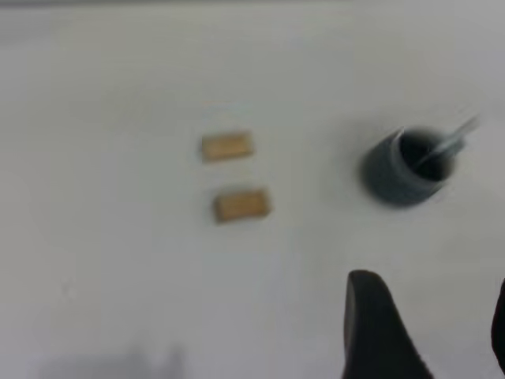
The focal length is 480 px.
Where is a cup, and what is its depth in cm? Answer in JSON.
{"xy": [394, 180], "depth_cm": 58.9}
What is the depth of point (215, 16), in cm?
68.4
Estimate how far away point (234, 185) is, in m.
0.603
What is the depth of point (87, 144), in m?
0.584
